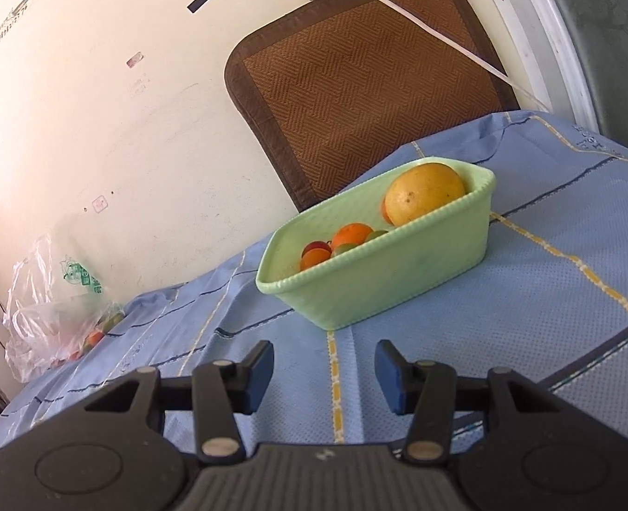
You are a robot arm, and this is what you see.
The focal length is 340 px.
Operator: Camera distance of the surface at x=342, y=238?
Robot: 28.9 centimeters.
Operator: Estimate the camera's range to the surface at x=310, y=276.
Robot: 19.6 centimeters.
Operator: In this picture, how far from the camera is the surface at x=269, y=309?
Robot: 31.4 centimeters.
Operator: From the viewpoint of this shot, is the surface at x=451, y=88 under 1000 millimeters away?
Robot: Yes.
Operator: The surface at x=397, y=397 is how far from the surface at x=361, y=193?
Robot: 27.4 centimeters.
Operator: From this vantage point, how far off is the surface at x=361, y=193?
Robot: 34.6 centimeters.
